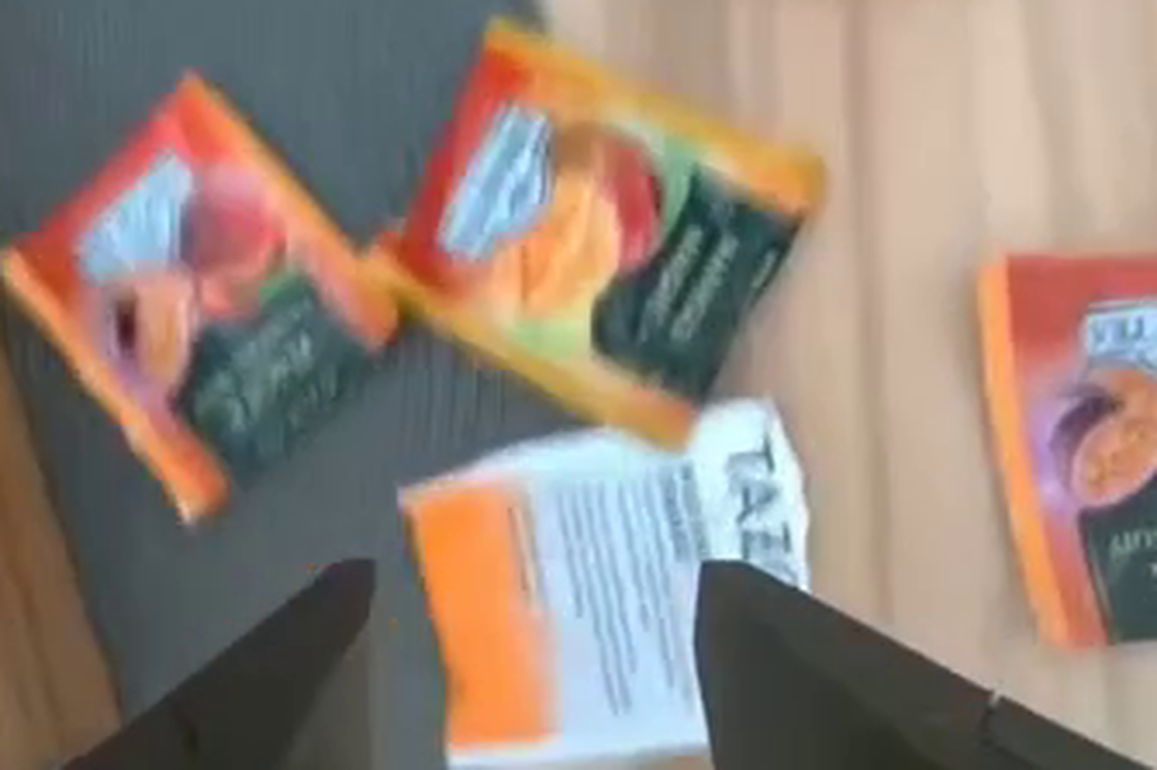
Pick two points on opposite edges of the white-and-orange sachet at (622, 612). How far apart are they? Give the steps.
Actual size ≈ 6.4 cm
Edge pixels: (590, 432), (649, 755)
Size in pixels = √((649 - 590)² + (755 - 432)²) = 328 px
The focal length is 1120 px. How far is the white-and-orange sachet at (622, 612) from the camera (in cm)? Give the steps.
Distance = focal length × actual size / size in pixels = 1120 × 6.4 / 328 = 21.9 cm
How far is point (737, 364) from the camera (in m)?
0.23
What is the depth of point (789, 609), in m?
0.09
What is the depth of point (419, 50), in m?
0.24
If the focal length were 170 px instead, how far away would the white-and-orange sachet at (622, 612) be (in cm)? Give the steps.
Distance = focal length × actual size / size in pixels = 170 × 6.4 / 328 = 3.3 cm
